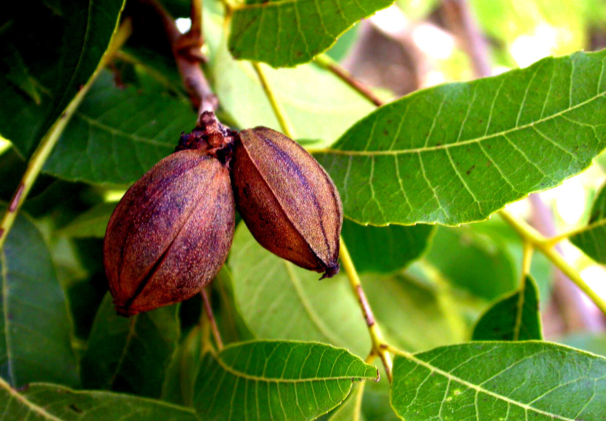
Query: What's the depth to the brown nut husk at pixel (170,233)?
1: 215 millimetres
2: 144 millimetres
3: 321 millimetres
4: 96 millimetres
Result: 1
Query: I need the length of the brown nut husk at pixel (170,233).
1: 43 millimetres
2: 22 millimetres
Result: 1
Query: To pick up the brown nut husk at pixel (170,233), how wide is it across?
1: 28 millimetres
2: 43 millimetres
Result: 1
